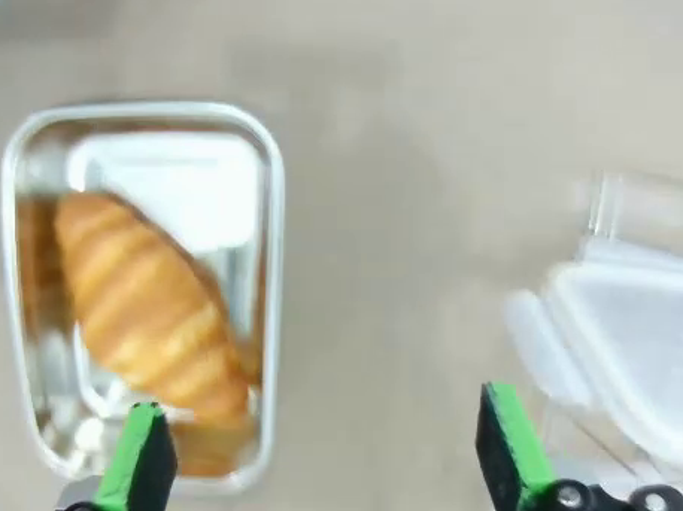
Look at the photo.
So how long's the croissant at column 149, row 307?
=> Approximately 0.109 meters.
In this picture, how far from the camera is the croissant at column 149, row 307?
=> Approximately 0.245 meters.
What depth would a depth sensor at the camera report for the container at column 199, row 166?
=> Approximately 0.271 meters.
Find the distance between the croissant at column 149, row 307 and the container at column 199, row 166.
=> Approximately 0.079 meters.
